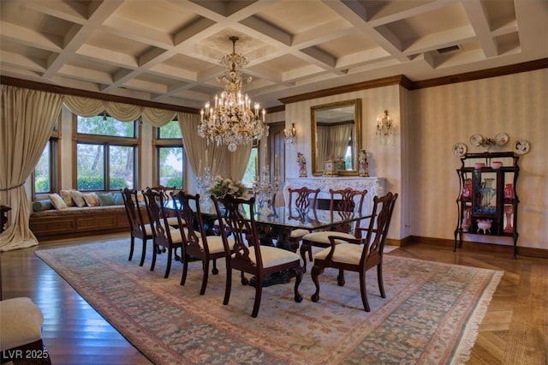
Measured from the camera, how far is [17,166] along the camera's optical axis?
5.54 m

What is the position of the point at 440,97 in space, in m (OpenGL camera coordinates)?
(2.79, 1.43, -5.55)

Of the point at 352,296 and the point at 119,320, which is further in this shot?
the point at 352,296

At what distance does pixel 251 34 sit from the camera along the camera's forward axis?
3854 mm

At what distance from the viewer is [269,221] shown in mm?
3250

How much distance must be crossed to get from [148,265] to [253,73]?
3264 mm

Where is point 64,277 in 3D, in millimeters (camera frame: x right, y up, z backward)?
(-2381, -1076, -3770)

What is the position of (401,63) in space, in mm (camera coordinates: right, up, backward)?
(1854, 1729, -4832)

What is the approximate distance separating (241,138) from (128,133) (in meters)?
4.36

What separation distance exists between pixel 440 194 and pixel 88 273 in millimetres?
5310

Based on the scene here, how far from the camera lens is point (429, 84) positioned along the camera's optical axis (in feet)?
18.4

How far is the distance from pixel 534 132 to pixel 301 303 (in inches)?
169

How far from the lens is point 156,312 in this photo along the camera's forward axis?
9.17 ft

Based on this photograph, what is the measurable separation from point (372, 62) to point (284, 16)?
5.72ft

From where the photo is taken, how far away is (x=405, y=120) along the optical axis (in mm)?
5668

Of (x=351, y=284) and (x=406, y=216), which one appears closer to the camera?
(x=351, y=284)

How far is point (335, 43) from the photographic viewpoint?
4.54 m

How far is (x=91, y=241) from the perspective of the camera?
19.4 ft

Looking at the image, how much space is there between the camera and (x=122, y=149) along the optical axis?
7812 millimetres

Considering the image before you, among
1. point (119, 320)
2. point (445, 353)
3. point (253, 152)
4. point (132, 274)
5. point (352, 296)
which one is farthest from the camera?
point (253, 152)

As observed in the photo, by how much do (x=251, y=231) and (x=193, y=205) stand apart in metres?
3.53

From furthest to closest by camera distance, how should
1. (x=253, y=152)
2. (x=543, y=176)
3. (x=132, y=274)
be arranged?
1. (x=253, y=152)
2. (x=543, y=176)
3. (x=132, y=274)

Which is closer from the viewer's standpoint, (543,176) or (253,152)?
(543,176)
